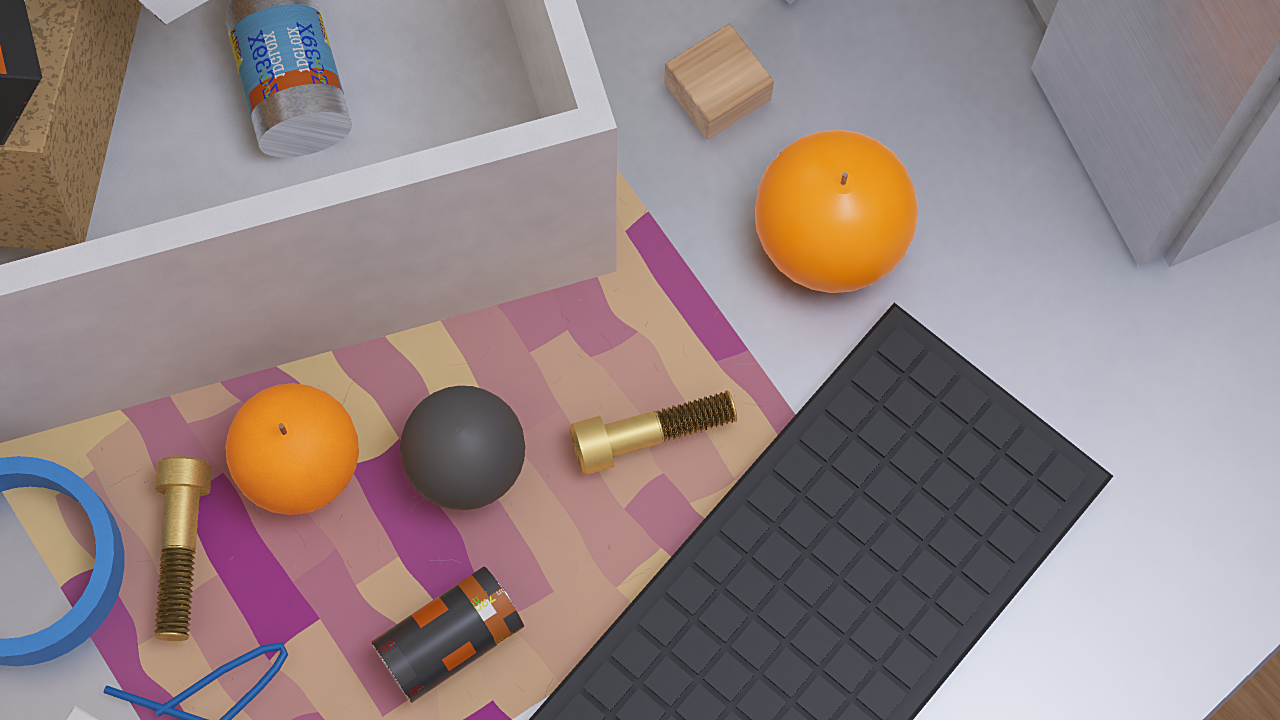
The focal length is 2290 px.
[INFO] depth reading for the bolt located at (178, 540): 1.035 metres
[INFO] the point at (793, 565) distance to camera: 1.041 metres
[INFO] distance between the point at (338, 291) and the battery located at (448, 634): 0.159 metres
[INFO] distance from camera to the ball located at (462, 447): 1.013 metres
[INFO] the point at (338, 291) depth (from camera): 1.016 metres
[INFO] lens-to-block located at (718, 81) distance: 1.105 metres
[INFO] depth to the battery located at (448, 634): 1.011 metres
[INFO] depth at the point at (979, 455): 1.055 metres
